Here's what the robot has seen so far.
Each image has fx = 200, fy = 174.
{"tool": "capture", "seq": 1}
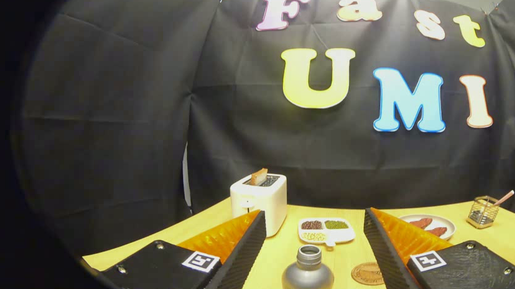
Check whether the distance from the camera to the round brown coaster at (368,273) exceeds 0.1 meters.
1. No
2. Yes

2

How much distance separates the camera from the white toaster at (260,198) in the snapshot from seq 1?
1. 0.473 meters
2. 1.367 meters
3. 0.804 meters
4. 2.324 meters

1

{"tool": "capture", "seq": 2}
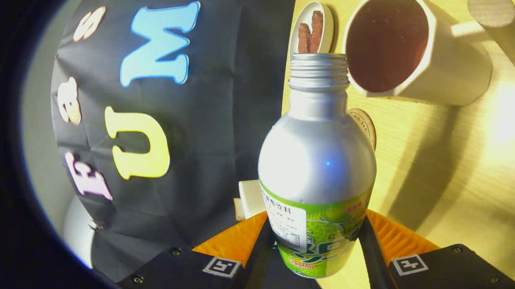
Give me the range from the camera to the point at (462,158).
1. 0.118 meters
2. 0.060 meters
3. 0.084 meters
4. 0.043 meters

1

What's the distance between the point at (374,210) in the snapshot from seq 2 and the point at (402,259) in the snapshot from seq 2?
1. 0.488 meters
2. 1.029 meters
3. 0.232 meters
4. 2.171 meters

3

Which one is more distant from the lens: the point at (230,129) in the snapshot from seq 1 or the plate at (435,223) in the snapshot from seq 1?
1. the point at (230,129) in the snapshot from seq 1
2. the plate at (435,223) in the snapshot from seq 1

1

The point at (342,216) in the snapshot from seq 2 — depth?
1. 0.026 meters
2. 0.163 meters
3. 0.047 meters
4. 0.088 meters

4

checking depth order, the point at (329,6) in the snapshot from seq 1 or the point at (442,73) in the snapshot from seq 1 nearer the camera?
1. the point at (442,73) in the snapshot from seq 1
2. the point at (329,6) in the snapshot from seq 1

1

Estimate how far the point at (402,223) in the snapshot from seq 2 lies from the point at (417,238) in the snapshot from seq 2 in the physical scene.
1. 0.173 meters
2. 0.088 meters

1

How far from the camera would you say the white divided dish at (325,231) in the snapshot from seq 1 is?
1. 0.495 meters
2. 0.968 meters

1

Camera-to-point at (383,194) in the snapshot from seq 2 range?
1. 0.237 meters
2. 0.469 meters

1

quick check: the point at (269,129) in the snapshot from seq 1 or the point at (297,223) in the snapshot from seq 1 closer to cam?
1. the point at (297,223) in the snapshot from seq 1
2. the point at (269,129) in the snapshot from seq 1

1

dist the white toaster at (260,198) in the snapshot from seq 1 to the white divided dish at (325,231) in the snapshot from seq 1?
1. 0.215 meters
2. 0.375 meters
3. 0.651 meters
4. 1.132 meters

1

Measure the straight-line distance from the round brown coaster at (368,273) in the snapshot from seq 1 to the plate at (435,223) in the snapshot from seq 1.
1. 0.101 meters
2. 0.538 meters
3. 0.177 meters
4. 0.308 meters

4

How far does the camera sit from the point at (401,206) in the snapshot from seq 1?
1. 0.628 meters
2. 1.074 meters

1

